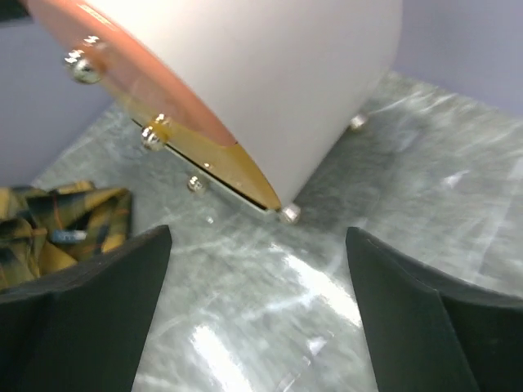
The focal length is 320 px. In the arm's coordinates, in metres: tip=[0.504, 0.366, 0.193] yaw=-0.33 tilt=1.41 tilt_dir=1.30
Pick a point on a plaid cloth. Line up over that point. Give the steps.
Plaid cloth: at (55, 229)
Where the gripper would land: (328, 304)
Gap right in the picture ≈ -0.321 m
Gap up in the picture ≈ 0.100 m
Picture right, in the arm's axes = (cos(yaw), sin(yaw)) = (cos(-0.33), sin(-0.33)) = (0.946, -0.324)
Picture up, in the arm's axes = (-sin(yaw), cos(yaw)) = (0.324, 0.946)
Move = gap right · picture right + gap up · picture up = -0.321 · (0.946, -0.324) + 0.100 · (0.324, 0.946) = (-0.271, 0.199) m
Goal = tip + move = (0.504, 0.366) + (-0.271, 0.199) = (0.233, 0.565) m
Distance to move = √((-0.271)² + 0.199²) = 0.336 m
Lined up before moving (within 0.02 m)? 0.336 ≥ 0.02, so no
